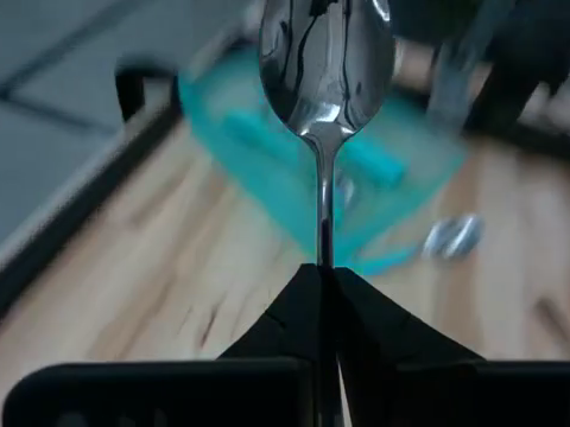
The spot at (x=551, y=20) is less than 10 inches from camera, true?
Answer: No
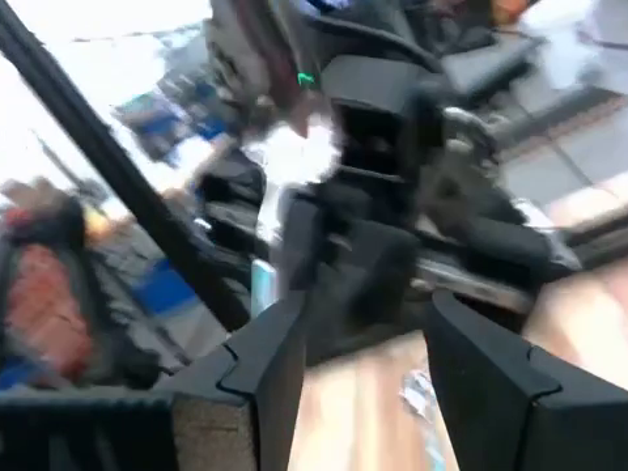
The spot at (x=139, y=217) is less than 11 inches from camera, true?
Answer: No
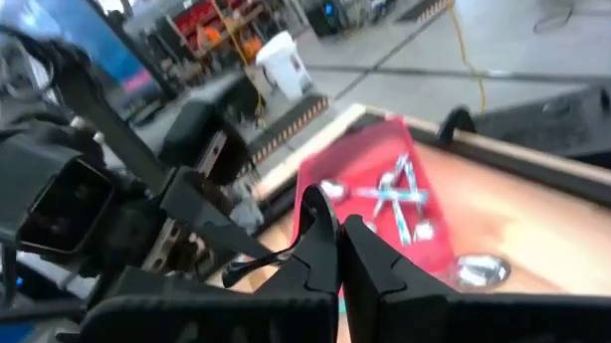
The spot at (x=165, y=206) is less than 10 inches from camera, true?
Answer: Yes
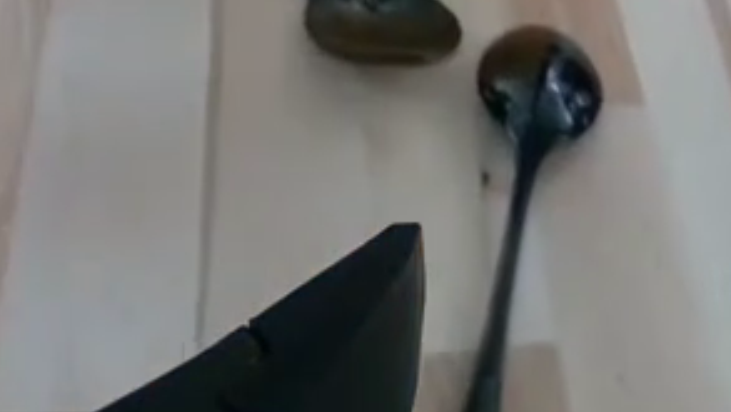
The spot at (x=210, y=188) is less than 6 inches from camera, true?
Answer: No
